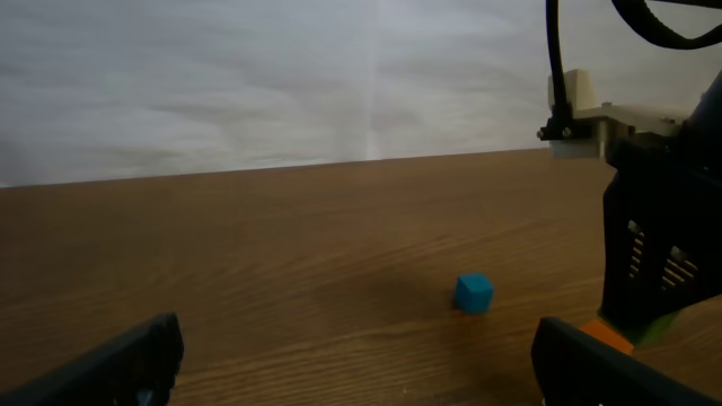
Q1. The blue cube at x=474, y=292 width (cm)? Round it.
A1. 4 cm

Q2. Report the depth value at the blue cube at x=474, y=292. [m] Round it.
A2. 0.35 m

